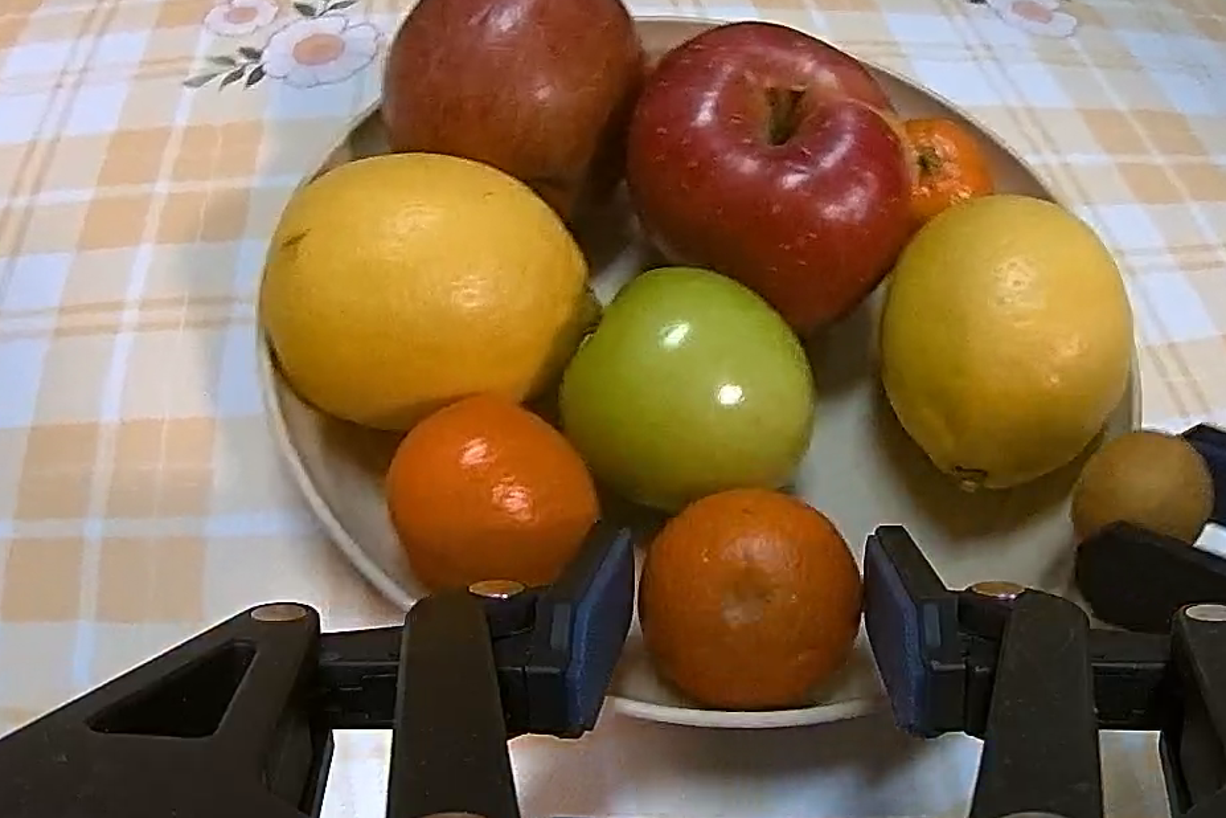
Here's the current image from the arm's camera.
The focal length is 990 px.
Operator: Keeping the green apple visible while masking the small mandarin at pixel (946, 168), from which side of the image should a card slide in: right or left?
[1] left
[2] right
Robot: [2]
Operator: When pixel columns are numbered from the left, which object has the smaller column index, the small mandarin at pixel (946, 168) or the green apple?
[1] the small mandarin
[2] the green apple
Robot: [2]
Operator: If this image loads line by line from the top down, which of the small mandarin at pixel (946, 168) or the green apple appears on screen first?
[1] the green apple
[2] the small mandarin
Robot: [2]
